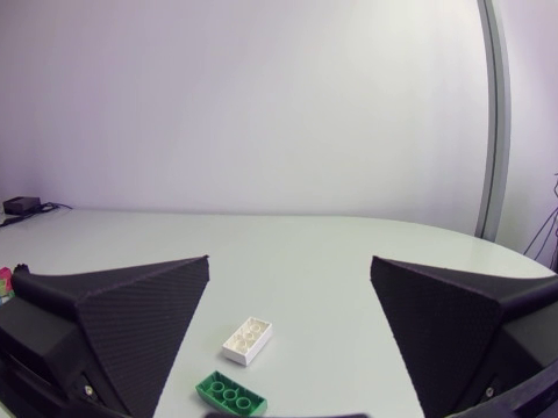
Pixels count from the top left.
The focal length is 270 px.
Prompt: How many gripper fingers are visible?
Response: Two gripper fingers are visible.

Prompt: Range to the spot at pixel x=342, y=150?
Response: 29.6 inches.

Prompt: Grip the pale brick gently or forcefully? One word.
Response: Gently

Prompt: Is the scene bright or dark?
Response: The scene is bright and evenly lit.

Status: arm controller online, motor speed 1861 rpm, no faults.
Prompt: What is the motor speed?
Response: 1861 rpm

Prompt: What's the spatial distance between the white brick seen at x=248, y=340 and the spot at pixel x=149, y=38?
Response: About 35.2 inches.

